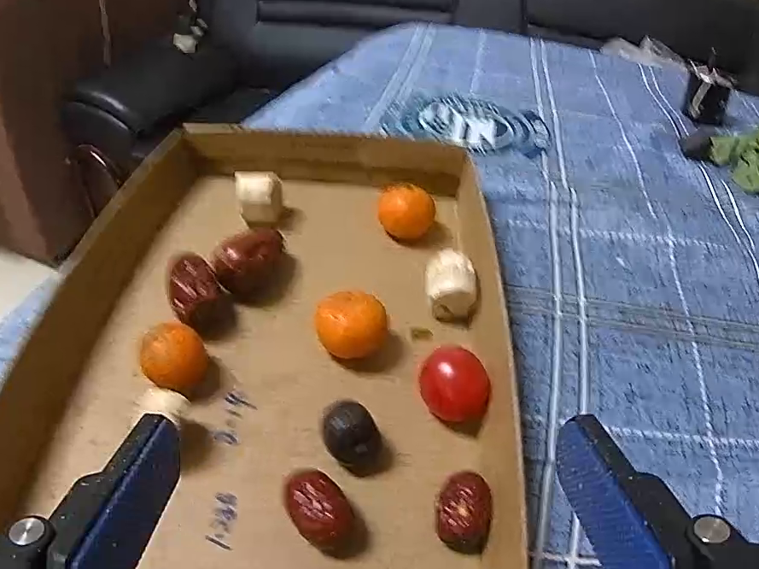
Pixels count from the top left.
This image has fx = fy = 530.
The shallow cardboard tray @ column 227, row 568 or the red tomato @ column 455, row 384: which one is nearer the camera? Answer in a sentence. Comparing how far the shallow cardboard tray @ column 227, row 568 and the red tomato @ column 455, row 384 are from the camera, the nearer is the shallow cardboard tray.
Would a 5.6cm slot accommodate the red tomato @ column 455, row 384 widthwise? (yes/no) yes
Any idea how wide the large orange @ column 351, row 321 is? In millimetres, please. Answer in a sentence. A gripper closing on the large orange @ column 351, row 321 needs an opening of about 33mm.
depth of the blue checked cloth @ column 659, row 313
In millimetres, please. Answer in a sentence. The blue checked cloth @ column 659, row 313 sits 276mm from the camera.
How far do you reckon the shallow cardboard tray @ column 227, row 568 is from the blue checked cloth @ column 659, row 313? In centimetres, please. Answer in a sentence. Measured point to point, the shallow cardboard tray @ column 227, row 568 and the blue checked cloth @ column 659, row 313 are 26.3cm apart.
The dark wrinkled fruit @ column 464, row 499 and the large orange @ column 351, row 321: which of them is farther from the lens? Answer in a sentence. For the dark wrinkled fruit @ column 464, row 499 versus the large orange @ column 351, row 321, the deeper object is the large orange.
